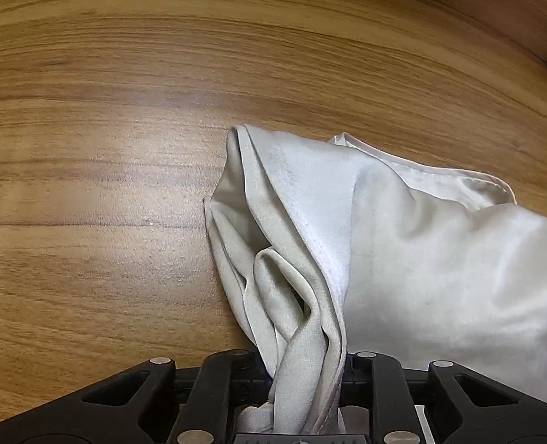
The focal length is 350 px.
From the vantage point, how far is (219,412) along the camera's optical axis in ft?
0.22

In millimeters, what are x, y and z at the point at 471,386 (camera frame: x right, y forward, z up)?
(53, 76, -44)

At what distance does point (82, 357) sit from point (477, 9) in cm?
44.9

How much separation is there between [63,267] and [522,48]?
0.48 m

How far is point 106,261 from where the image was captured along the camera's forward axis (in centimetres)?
15.8

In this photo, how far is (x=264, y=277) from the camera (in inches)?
4.75

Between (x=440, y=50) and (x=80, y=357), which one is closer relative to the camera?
(x=80, y=357)

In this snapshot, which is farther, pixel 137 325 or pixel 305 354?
pixel 137 325

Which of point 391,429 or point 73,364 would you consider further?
point 73,364

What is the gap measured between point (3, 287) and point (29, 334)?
2.9 cm

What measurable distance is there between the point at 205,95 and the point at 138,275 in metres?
0.11

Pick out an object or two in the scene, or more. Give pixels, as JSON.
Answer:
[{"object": "brown wood-grain tabletop", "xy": [93, 138]}]

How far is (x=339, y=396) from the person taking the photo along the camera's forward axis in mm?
95

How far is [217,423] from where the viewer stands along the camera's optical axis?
63 mm

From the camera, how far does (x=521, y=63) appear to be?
284mm

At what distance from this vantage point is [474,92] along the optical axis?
245 millimetres

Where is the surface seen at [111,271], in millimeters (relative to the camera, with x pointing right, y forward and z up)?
(-80, 158, -23)

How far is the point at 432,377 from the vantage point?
3.32 inches
